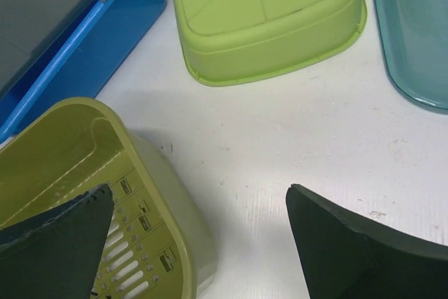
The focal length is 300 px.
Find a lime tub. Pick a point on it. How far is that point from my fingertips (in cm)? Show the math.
Where the fingertips would meet: pixel (199, 189), depth ~ 14.9 cm
Lime tub: pixel (255, 23), depth ~ 37.7 cm
Ahead = object depth - fingertip depth = 37.7 - 14.9 = 22.8 cm
Right of the fingertips ~ 6.9 cm
Down from the fingertips ~ -18.2 cm
Distance = sqrt(ahead**2 + right**2 + down**2) = sqrt(22.8**2 + 6.9**2 + (-18.2)**2) = 30.0 cm
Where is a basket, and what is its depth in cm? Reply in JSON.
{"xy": [159, 256], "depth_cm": 41.7}
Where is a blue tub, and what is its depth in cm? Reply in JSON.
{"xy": [114, 25], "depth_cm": 45.3}
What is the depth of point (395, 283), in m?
0.07
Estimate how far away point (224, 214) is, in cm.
41.8
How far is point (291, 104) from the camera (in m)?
0.42
